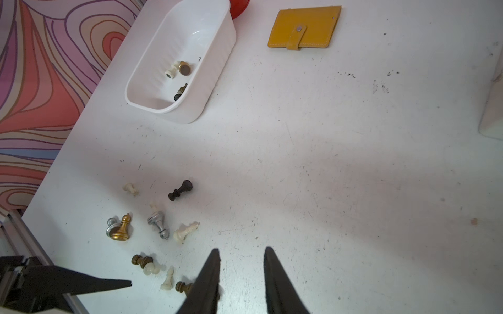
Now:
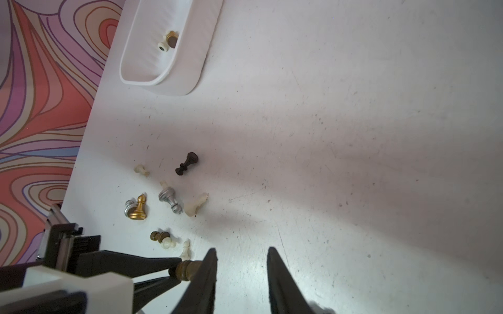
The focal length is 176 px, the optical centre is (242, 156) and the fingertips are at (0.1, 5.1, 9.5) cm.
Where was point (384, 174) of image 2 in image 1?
[355, 227]
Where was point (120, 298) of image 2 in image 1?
out of view
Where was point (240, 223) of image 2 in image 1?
[227, 256]
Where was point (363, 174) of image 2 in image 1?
[338, 224]
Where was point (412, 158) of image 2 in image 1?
[375, 217]
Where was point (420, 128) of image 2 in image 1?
[382, 194]
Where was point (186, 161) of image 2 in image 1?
[180, 188]
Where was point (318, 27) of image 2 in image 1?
[310, 94]
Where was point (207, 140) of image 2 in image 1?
[203, 171]
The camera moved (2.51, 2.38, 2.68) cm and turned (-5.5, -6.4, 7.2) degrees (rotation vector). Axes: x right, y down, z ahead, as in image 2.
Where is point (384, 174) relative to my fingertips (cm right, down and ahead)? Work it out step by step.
Match in image 1: (355, 227)
Lens distortion: small, but non-square pixels can throw off triangulation
Depth ≈ 16.6 cm
Right of the camera = (x − centre x) × depth / focal length = (384 − 242) × 16.6 / 176 = 13.4 cm
Down from the camera = (y − centre y) × depth / focal length = (174 − 156) × 16.6 / 176 = 1.7 cm
From the fingertips = (right, down, depth) − fingertips = (13.4, 1.7, 16.6) − (0.1, 5.1, 9.5) = (13.3, -3.4, 7.1) cm
Is that point where the fingertips would close? no
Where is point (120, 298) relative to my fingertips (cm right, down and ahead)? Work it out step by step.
Match in image 1: out of view, so can't triangulate
Depth ≈ 9.3 cm
Right of the camera ≈ -6.4 cm
Down from the camera ≈ 7.0 cm
From the fingertips = (right, down, depth) − fingertips = (-6.4, 7.0, 9.3) − (0.1, 5.1, 9.5) = (-6.5, 1.9, -0.2) cm
Is that point where the fingertips would close? no
